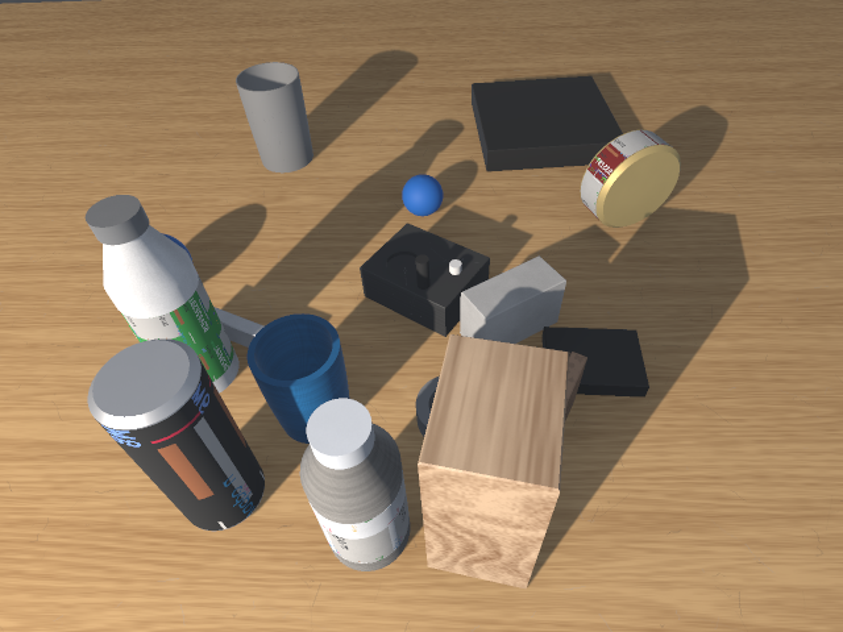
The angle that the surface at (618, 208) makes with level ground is 90 deg.
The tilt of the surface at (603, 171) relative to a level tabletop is 58 deg.
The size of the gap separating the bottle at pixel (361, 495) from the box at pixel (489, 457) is 15 millimetres.
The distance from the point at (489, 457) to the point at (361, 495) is 71 millimetres.
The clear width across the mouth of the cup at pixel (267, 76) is 60 millimetres.
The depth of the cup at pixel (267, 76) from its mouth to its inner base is 90 millimetres.
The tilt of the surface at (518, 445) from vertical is 90 deg.
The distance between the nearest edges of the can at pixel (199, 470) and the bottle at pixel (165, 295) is 54 millimetres.
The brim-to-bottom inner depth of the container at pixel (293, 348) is 70 millimetres.
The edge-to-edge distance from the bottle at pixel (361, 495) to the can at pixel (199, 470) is 47 millimetres.
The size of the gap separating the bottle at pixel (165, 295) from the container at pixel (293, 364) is 45 millimetres.
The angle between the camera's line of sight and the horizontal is 49 deg.
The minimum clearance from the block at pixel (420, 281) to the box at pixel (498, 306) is 8 millimetres.
